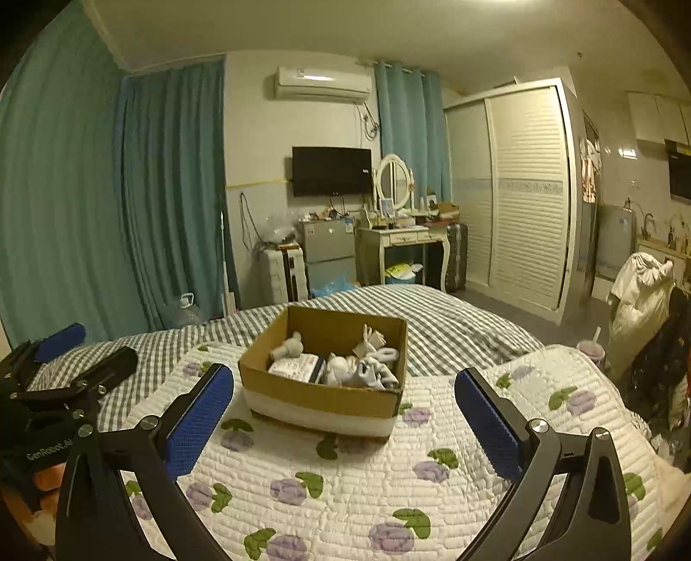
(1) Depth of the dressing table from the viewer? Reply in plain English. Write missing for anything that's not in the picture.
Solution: The dressing table lies at roughly 2.14 metres from the camera.
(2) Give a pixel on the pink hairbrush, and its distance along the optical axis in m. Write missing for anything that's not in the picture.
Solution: missing
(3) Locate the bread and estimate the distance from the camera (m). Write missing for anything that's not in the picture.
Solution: missing
